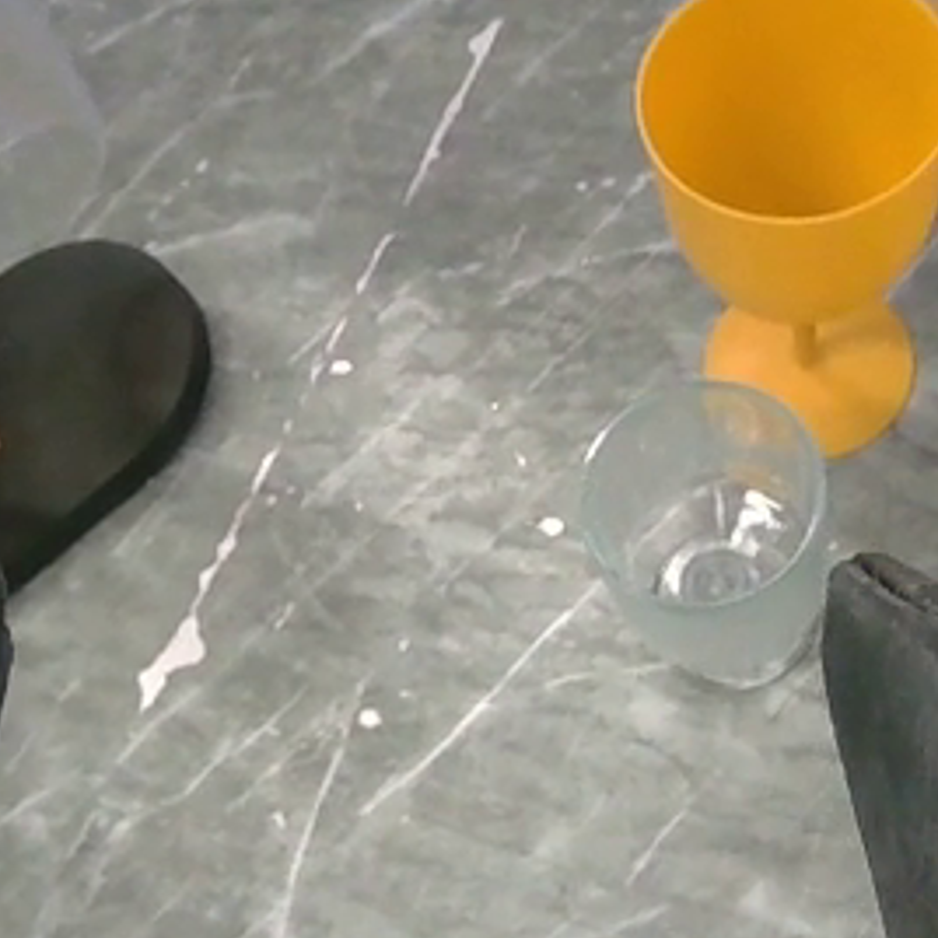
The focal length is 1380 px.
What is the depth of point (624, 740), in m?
0.46
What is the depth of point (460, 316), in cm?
54.7
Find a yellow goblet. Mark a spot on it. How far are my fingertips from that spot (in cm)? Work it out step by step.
Where the fingertips would meet: pixel (438, 562), depth ≈ 14.9 cm
Yellow goblet: pixel (803, 82), depth ≈ 40.0 cm
Ahead = object depth - fingertip depth = 40.0 - 14.9 = 25.1 cm
Right of the fingertips ≈ 10.1 cm
Down from the fingertips ≈ -11.1 cm
Straight-line distance = √(ahead² + right² + down²) = √(25.1² + 10.1² + (-11.1)²) = 29.2 cm
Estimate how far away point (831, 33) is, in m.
0.38
